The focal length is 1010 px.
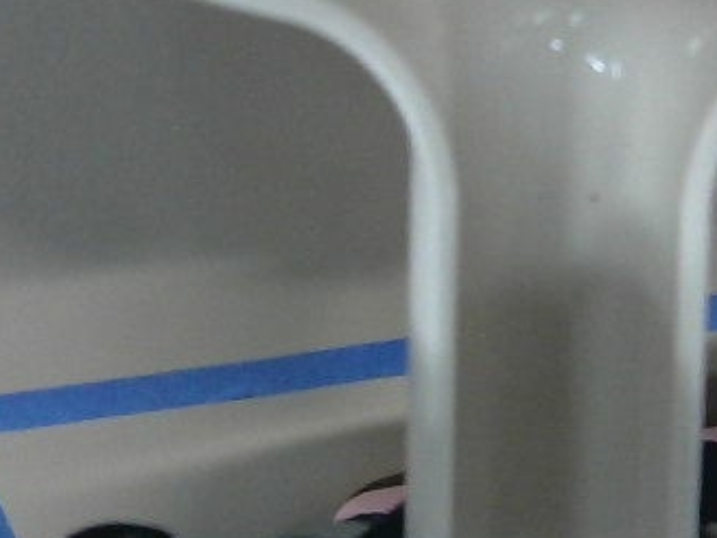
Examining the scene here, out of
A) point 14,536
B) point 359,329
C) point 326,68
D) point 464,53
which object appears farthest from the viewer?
point 14,536

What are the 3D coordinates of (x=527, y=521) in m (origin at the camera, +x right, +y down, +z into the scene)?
(0.021, 0.032, 0.126)

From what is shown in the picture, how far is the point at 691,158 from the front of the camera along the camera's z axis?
0.410 ft

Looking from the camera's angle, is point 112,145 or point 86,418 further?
point 86,418

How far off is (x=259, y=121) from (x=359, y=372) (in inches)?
2.35

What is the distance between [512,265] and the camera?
130 millimetres

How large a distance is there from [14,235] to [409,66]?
0.11 meters

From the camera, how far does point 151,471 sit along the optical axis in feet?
0.75

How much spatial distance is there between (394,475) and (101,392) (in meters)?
0.07

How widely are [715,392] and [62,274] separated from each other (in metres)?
0.14

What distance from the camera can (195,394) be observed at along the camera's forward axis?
21.9cm

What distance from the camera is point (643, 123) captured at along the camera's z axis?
127mm

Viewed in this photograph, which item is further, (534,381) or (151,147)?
(151,147)

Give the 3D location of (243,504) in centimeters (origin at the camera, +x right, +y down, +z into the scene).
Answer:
(-2.6, 5.3, 23.3)

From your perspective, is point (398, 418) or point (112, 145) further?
point (398, 418)

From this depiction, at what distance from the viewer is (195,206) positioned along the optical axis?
19.9cm

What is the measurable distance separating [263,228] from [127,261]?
0.091 feet

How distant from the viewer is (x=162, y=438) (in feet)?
0.74

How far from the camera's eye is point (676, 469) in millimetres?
121

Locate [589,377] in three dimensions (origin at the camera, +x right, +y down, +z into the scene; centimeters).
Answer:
(3.0, 1.4, 13.0)

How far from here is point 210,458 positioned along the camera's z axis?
0.23 metres

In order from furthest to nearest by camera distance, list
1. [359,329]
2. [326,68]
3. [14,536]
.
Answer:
1. [14,536]
2. [359,329]
3. [326,68]

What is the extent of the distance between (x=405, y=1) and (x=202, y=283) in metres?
0.10
